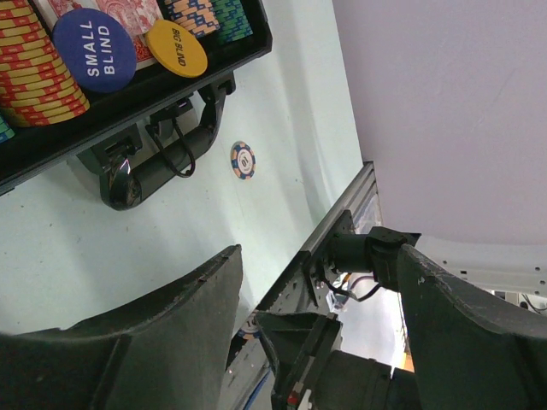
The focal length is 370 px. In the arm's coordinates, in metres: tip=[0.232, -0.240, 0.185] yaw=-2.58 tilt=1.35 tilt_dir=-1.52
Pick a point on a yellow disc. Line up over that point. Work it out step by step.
Yellow disc: at (178, 48)
Going straight down, the gripper lands at: (55, 255)
Gap right in the image ≈ 0.048 m
Gap up in the image ≈ 0.154 m
Image right, in the arm's axes = (cos(yaw), sin(yaw)) = (cos(-2.58), sin(-2.58)) = (-0.846, -0.533)
Image up, in the arm's axes = (-sin(yaw), cos(yaw)) = (0.533, -0.846)
Move = gap right × image right + gap up × image up = 0.048 × (-0.846, -0.533) + 0.154 × (0.533, -0.846) = (0.041, -0.156) m
Goal = tip + move = (0.232, -0.240) + (0.041, -0.156) = (0.273, -0.396) m
Length of the move = √(0.041² + (-0.156)²) = 0.161 m
Lined up to begin with (within 0.02 m)? 0.161 ≥ 0.02, so no
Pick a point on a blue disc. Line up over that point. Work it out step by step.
Blue disc: at (96, 50)
Going straight down, the gripper lands at: (55, 255)
Gap right in the image ≈ -0.009 m (as if seen from straight overhead; perspective puts the point's pixel right of the landing spot)
Gap up in the image ≈ 0.121 m
Image right, in the arm's axes = (cos(yaw), sin(yaw)) = (cos(-2.58), sin(-2.58)) = (-0.846, -0.533)
Image up, in the arm's axes = (-sin(yaw), cos(yaw)) = (0.533, -0.846)
Move = gap right × image right + gap up × image up = -0.009 × (-0.846, -0.533) + 0.121 × (0.533, -0.846) = (0.072, -0.098) m
Goal = tip + move = (0.232, -0.240) + (0.072, -0.098) = (0.304, -0.338) m
Length of the move = √(0.072² + (-0.098)²) = 0.122 m
Lined up to begin with (within 0.02 m)? 0.122 ≥ 0.02, so no
